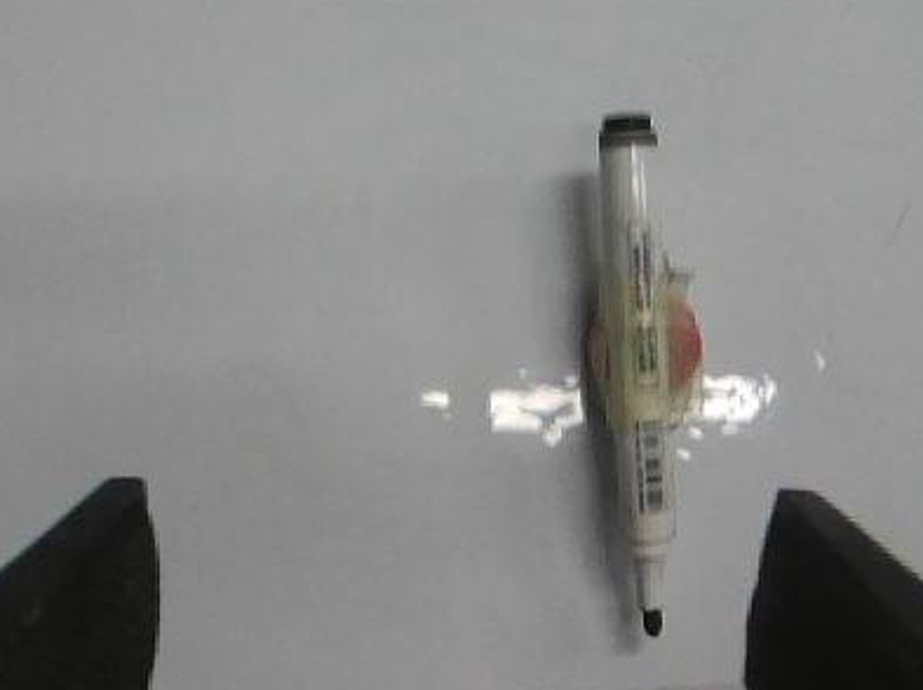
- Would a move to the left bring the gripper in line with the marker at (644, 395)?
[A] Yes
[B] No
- [B] No
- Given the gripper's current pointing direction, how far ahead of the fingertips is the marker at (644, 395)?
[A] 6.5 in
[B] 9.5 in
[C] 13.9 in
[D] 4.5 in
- [A] 6.5 in
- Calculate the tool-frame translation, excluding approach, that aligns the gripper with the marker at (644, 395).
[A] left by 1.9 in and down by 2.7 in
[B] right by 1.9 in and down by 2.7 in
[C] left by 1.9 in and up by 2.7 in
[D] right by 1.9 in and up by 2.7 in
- [B] right by 1.9 in and down by 2.7 in
